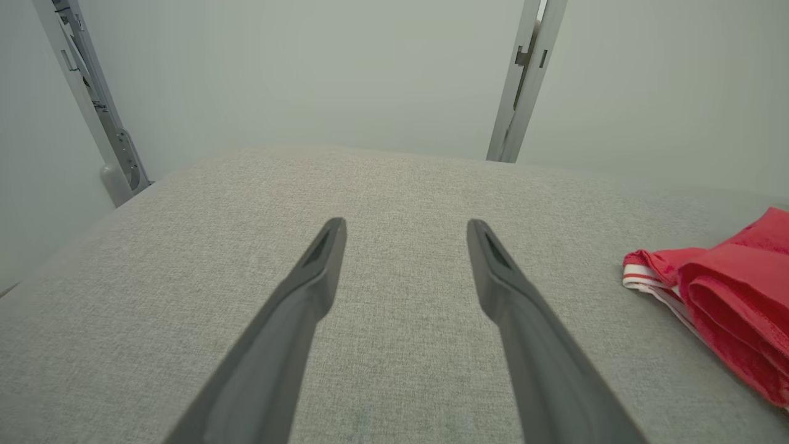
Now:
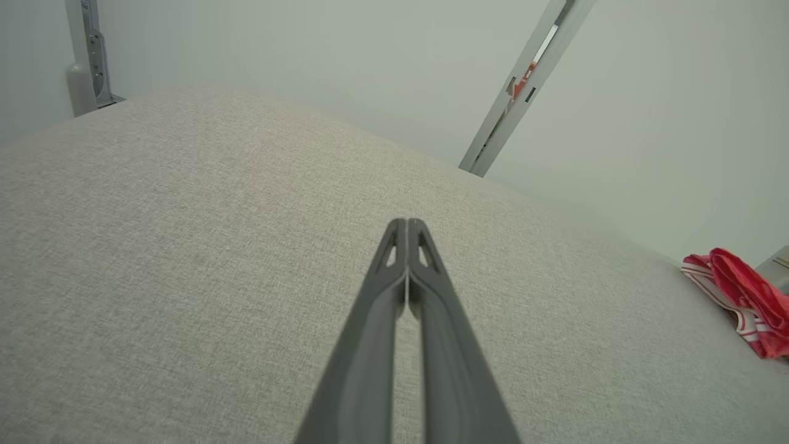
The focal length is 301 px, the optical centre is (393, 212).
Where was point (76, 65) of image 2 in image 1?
[107, 166]
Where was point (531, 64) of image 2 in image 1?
[535, 25]
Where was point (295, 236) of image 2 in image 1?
hidden
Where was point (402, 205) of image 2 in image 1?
[427, 222]
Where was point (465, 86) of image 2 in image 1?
[469, 72]
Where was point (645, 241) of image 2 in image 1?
[724, 179]
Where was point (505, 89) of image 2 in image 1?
[514, 61]
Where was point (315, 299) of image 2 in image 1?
[347, 363]
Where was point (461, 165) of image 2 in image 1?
[488, 155]
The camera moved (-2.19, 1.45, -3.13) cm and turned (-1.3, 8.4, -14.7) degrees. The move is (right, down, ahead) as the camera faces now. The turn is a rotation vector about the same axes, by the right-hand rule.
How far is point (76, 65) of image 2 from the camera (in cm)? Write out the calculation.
In image 1: (107, 166)
Lens distortion: too large to triangulate
Depth ≈ 54.2 cm
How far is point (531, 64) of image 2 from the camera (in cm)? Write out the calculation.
In image 1: (535, 25)
Lens distortion: small
Corrected for the turn = (535, 25) rotated by (1.3, -8.4, 14.7) degrees = (526, 63)
Disparity in x = 526 − 531 = -5 px, too small to triangulate
Depth ≈ 66.0 cm
